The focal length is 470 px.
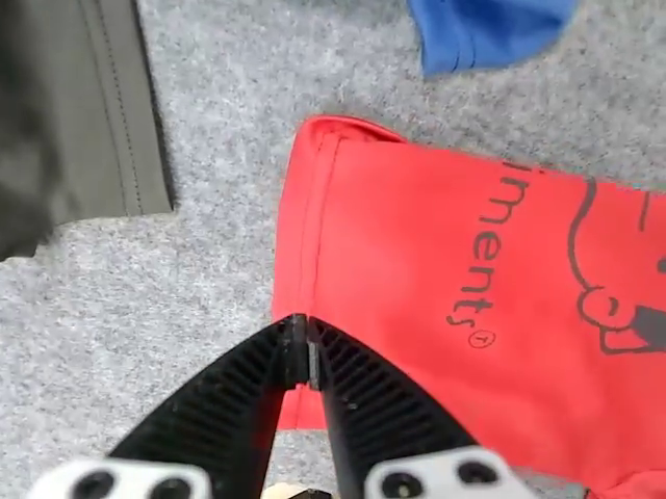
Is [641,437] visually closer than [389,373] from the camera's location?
No

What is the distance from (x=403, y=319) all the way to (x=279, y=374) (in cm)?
9.7

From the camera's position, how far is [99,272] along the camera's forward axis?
20.4cm

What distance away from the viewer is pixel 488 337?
20.3 cm

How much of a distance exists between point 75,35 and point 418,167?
12.8cm

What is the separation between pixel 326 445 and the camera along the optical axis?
0.252 meters

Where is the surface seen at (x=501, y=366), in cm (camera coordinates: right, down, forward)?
(7.9, 5.3, 20.9)

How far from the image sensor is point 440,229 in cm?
18.7

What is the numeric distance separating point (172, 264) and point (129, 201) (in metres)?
0.032

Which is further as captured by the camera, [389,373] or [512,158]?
[512,158]

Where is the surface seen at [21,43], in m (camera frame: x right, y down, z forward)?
(-0.102, -0.069, 0.160)

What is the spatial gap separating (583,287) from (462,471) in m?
0.152

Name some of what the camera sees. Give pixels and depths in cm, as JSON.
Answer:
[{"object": "dark grey-green cloth", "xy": [84, 104], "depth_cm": 17.0}]

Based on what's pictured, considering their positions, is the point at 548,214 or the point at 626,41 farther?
the point at 548,214

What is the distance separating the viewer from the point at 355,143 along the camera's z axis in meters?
0.175

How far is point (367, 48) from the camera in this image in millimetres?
164

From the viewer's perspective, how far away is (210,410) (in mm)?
92

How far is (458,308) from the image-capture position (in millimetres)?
197
